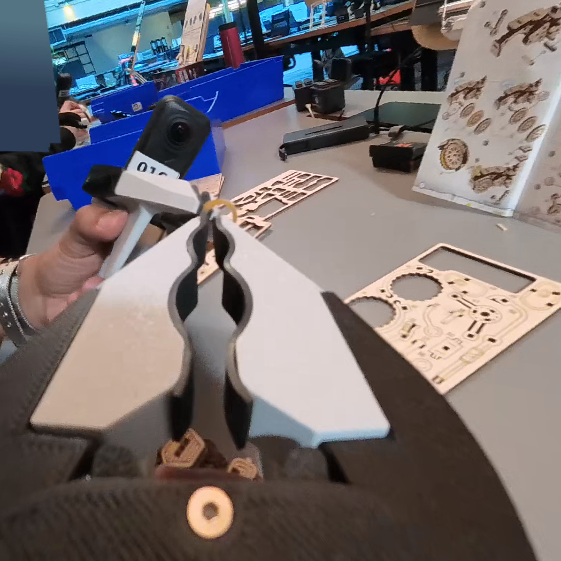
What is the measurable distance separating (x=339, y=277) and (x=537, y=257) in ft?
0.43

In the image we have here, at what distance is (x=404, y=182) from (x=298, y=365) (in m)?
0.40

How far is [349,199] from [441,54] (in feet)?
8.34

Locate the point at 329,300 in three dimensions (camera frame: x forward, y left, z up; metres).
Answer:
(0.096, -0.011, -0.004)

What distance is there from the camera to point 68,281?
0.23m

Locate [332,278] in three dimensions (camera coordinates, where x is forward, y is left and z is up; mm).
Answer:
(318, -38, 4)

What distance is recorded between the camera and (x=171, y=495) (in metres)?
0.05

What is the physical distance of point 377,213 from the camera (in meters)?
0.40

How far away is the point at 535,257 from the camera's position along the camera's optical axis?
0.989ft

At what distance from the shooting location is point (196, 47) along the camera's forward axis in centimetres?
116.4

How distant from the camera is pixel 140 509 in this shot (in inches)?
1.97

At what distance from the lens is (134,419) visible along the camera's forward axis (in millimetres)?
64

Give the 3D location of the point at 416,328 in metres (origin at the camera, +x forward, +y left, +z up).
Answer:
(0.260, -0.081, -0.028)

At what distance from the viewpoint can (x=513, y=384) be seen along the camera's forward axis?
22.2 centimetres

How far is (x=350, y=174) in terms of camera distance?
19.30 inches

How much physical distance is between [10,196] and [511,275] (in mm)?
1075
